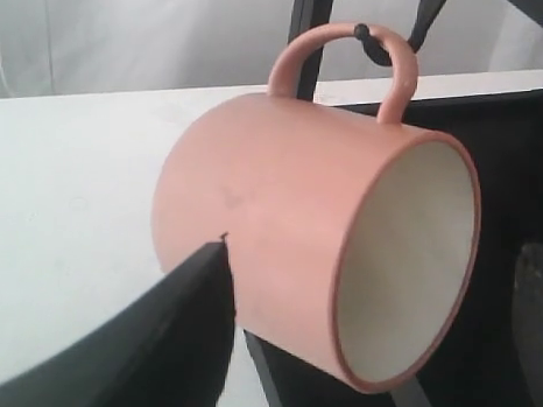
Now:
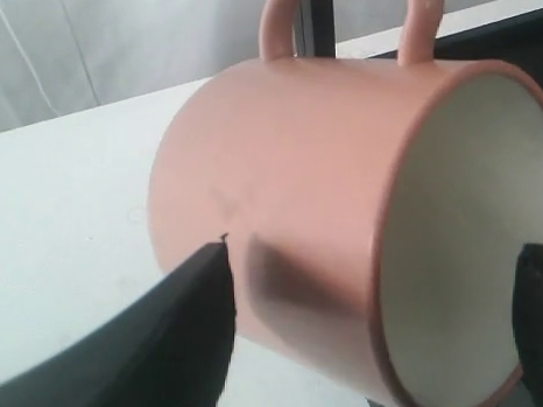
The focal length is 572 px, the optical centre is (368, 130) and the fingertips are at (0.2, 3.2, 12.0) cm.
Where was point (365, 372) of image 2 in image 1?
[318, 343]
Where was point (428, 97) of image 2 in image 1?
[394, 150]
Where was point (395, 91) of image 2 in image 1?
[372, 141]
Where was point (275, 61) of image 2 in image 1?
[279, 98]
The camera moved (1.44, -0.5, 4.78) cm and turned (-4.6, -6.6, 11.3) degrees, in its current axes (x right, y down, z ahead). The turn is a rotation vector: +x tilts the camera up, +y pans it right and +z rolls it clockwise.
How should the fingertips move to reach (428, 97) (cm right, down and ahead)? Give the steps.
Match in image 1: (394, 150)
Lens distortion: small
With the camera's turn undone = (394, 150) rotated by (4.6, 6.6, -11.3) degrees = (459, 92)
Disparity in x = 459 - 428 = 31 px
Pixels from centre = 459 - 368 = 91 px
Depth = (focal length * move right - pixels from centre * move ahead) / disparity = (572 * 1.44 - 91 * 4.78) / 31 = (823.68 - 434.98) / 31 = 388.7 / 31 = 12.5 cm
Right of the camera = (x - centre x) * depth / focal length = (428 - 368) * 12.5 / 572 = 1.3 cm
Down from the camera = (y - centre y) * depth / focal length = (97 - 130) * 12.5 / 572 = -0.7 cm
Offset = (right, down, depth) - fingertips = (1.3, -0.7, 12.5) - (0.2, 3.2, 12.0) = (1.1, -3.9, 0.5) cm
Between the fingers? no
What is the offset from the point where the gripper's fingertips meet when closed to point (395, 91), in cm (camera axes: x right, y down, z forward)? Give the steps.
Match in image 1: (372, 141)
Lens distortion: small
With the camera's turn undone = (372, 141) rotated by (4.6, 6.6, -11.3) degrees = (435, 88)
Disparity in x = 435 - 395 = 40 px
Pixels from centre = 435 - 368 = 67 px
Depth = (focal length * move right - pixels from centre * move ahead) / disparity = (572 * 1.44 - 67 * 4.78) / 40 = (823.68 - 320.26) / 40 = 503.42 / 40 = 12.6 cm
Right of the camera = (x - centre x) * depth / focal length = (395 - 368) * 12.6 / 572 = 0.6 cm
Down from the camera = (y - centre y) * depth / focal length = (91 - 130) * 12.6 / 572 = -0.9 cm
Offset = (right, down, depth) - fingertips = (0.6, -0.9, 12.6) - (0.2, 3.2, 12.0) = (0.4, -4.1, 0.6) cm
Between the fingers? no
